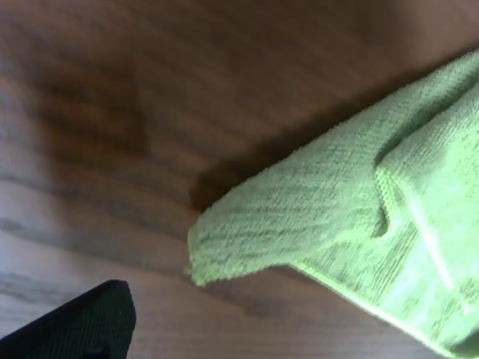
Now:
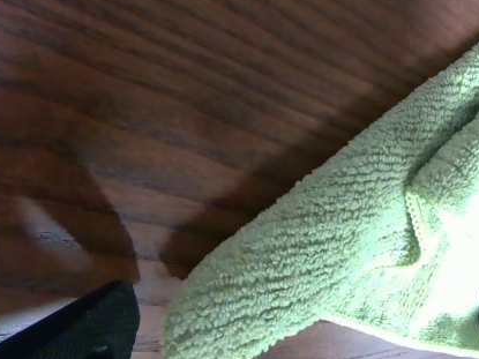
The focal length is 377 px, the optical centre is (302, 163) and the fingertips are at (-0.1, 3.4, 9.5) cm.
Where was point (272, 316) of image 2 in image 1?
[268, 237]
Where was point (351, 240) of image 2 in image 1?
[331, 192]
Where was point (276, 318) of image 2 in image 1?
[271, 239]
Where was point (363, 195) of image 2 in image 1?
[341, 160]
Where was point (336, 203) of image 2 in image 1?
[321, 162]
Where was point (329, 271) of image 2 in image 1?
[313, 213]
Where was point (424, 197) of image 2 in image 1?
[389, 170]
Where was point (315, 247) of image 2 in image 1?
[304, 191]
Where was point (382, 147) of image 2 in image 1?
[358, 129]
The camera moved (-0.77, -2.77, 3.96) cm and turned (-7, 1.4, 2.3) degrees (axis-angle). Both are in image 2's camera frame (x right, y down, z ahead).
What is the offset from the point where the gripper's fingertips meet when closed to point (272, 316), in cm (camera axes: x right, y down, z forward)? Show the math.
In image 1: (268, 237)
Lens distortion: small
With the camera's turn undone = (268, 237) rotated by (7, -1.4, -2.3) degrees = (261, 192)
Parallax in y = 192 − 316 = -124 px
Pixels from centre = 192 − 163 = 29 px
Depth = (focal length × move down − pixels from centre × move ahead) ÷ parallax = (377 × (-2.77) − 29 × 3.96) ÷ (-124) = (-1044.29 − 114.84) ÷ (-124) = -1159.13 ÷ (-124) = 9.3 cm
Right of the camera = (x − centre x) × depth ÷ focal length = (272 − 302) × 9.3 ÷ 377 = -0.7 cm
Down from the camera = (y − centre y) × depth ÷ focal length = (316 − 163) × 9.3 ÷ 377 = 3.8 cm
Offset = (right, down, depth) − fingertips = (-0.7, 3.8, 9.3) − (-0.1, 3.4, 9.5) = (-0.6, 0.4, -0.2) cm
If I closed now, would that point be between the fingertips? yes
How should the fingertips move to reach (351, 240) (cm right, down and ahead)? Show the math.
In image 1: (331, 192)
Lens distortion: small
With the camera's turn undone = (331, 192) rotated by (7, -1.4, -2.3) degrees = (322, 145)
Parallax in y = 145 − 240 = -95 px
Pixels from centre = 145 − 163 = -18 px
Depth = (focal length × move down − pixels from centre × move ahead) ÷ parallax = (377 × (-2.77) − (-18) × 3.96) ÷ (-95) = (-1044.29 − (-71.28)) ÷ (-95) = -973.01 ÷ (-95) = 10.2 cm
Right of the camera = (x − centre x) × depth ÷ focal length = (351 − 302) × 10.2 ÷ 377 = 1.3 cm
Down from the camera = (y − centre y) × depth ÷ focal length = (240 − 163) × 10.2 ÷ 377 = 2.1 cm
Offset = (right, down, depth) − fingertips = (1.3, 2.1, 10.2) − (-0.1, 3.4, 9.5) = (1.4, -1.3, 0.7) cm
If I closed now, would that point be between the fingertips? maybe
